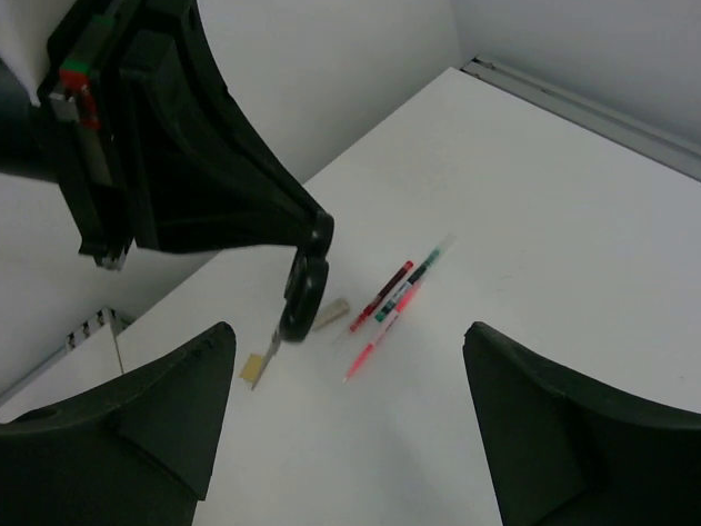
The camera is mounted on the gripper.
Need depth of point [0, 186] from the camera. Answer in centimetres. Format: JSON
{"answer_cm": 57}
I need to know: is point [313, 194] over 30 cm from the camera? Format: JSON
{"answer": true}
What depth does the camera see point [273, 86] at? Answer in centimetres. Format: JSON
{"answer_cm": 68}
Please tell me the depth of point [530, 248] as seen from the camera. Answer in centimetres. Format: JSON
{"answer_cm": 49}
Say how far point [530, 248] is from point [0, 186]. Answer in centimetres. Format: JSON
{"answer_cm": 67}
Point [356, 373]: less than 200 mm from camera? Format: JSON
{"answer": false}
